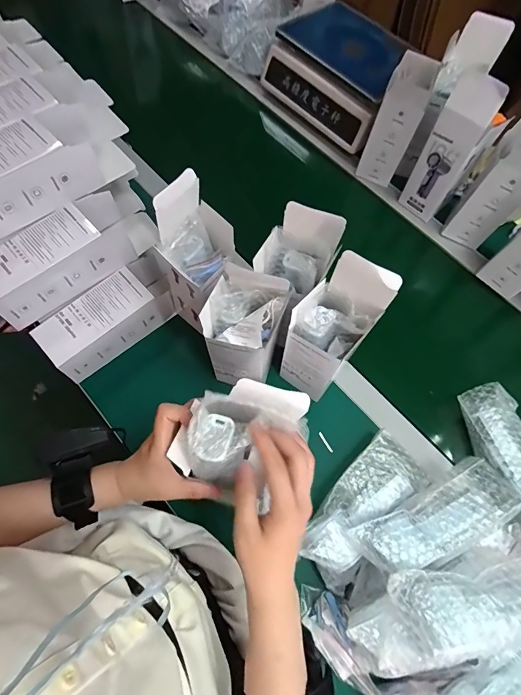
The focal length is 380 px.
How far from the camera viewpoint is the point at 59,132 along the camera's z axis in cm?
53.0

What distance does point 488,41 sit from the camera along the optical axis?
0.586 meters

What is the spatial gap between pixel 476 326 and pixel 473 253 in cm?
13.9

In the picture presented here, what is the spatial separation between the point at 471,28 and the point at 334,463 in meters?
0.695

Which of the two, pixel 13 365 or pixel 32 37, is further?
pixel 13 365

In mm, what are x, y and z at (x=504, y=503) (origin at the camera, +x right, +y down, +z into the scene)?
(288, 184, 443)

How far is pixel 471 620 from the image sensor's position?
0.352m

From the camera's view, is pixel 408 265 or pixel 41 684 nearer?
pixel 41 684

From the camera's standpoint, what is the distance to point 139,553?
370 mm

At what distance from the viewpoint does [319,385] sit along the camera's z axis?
20.77 inches

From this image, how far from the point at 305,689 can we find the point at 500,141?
75.5cm

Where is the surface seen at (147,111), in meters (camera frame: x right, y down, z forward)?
(-0.358, -0.746, 1.186)

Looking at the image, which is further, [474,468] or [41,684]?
[474,468]

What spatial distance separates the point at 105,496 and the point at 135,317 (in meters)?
0.261

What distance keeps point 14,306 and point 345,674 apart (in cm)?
59.7

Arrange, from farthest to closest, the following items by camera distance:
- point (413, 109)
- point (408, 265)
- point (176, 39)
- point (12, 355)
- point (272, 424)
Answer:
1. point (12, 355)
2. point (176, 39)
3. point (408, 265)
4. point (413, 109)
5. point (272, 424)

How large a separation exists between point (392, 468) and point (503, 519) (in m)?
0.131

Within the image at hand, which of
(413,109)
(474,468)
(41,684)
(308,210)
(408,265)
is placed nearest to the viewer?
(41,684)

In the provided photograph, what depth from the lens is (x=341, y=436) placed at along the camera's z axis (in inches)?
21.79

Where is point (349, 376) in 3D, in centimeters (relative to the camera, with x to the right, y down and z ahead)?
(14.0, 4.5, 58.7)

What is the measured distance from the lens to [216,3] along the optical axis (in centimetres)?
83.5

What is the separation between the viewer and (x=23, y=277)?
0.465 meters

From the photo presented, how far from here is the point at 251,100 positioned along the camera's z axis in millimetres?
857
